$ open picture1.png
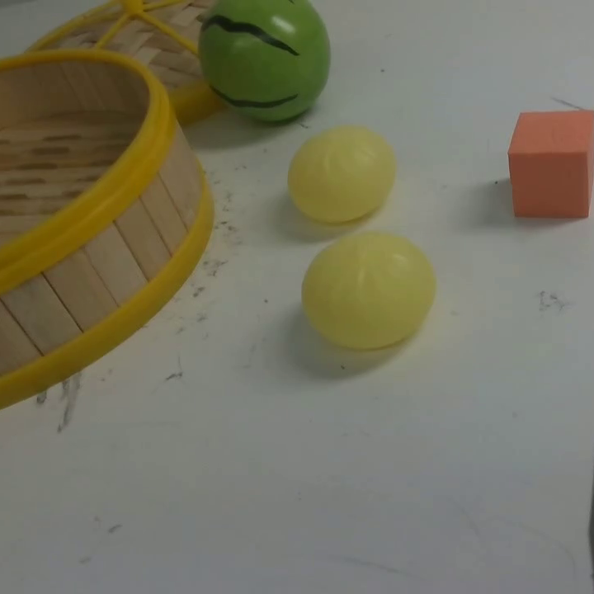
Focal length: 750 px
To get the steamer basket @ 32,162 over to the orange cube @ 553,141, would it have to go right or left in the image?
right
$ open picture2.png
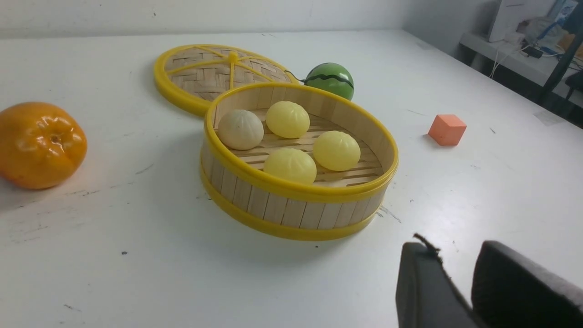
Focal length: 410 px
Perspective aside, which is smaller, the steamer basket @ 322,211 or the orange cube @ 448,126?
orange cube
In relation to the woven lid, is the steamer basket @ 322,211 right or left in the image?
right
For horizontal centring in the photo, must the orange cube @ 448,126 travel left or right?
left
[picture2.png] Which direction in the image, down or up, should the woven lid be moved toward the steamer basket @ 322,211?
down
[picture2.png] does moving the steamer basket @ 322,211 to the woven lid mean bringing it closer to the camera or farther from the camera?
farther
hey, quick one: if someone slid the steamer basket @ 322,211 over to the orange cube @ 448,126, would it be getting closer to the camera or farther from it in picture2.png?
farther
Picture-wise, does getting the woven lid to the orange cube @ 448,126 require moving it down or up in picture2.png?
down
